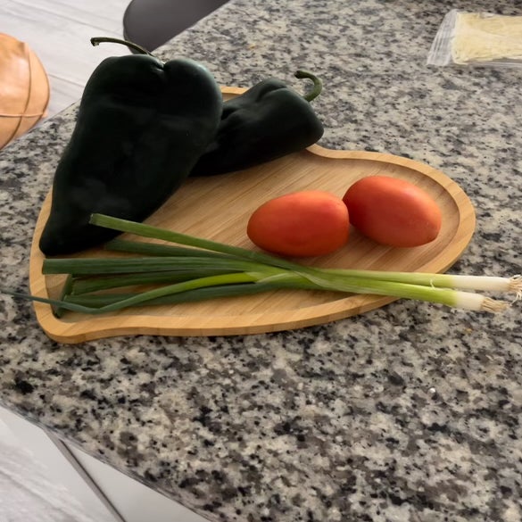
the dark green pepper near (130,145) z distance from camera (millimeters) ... 676
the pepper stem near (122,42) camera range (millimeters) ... 707
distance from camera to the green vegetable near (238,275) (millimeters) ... 629
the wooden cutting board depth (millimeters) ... 679
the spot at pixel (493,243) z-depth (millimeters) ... 672
